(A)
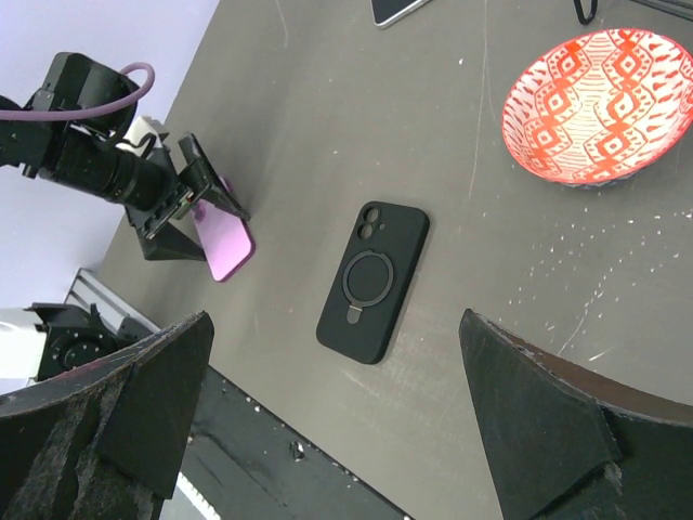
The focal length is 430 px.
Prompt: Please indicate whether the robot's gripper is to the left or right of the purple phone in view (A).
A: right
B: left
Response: A

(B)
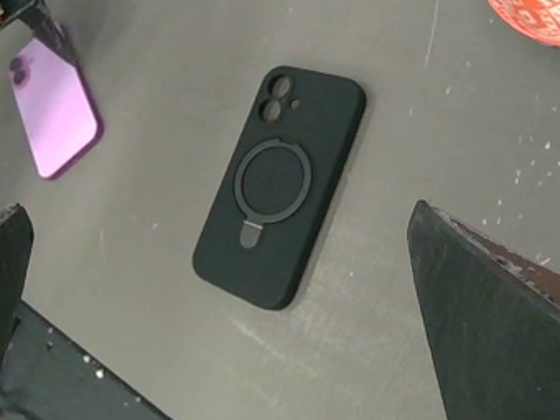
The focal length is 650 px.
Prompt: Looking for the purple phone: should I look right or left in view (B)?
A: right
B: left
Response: B

